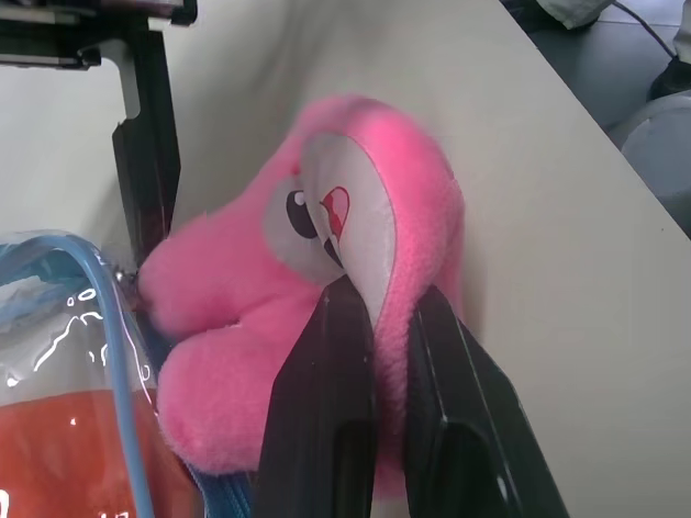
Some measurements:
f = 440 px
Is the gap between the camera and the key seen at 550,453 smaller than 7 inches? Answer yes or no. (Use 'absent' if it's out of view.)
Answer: absent
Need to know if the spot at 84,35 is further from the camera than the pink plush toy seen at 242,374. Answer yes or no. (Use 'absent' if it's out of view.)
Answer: Yes.
